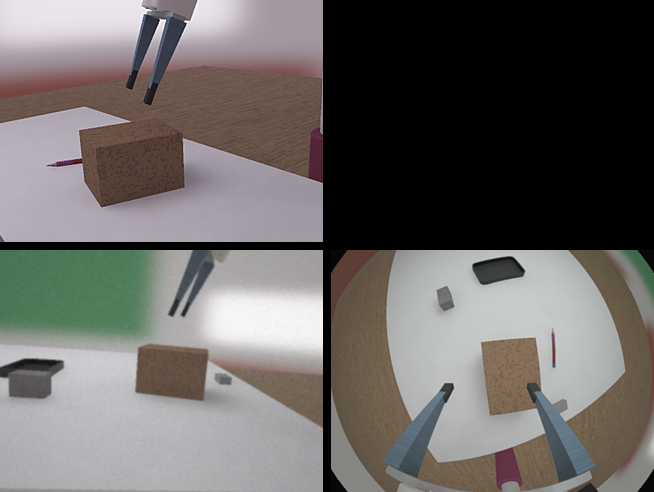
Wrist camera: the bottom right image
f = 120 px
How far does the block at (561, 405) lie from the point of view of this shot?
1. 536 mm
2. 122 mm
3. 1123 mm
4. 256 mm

4.

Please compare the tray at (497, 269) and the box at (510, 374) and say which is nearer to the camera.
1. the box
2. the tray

1.

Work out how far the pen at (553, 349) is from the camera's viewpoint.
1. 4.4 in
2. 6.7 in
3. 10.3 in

3.

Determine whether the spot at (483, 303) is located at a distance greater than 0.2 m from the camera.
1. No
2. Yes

2.

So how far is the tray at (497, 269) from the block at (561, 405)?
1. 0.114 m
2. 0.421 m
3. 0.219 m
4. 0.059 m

2.

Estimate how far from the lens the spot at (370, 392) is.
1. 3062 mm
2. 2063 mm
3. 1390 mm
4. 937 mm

4.

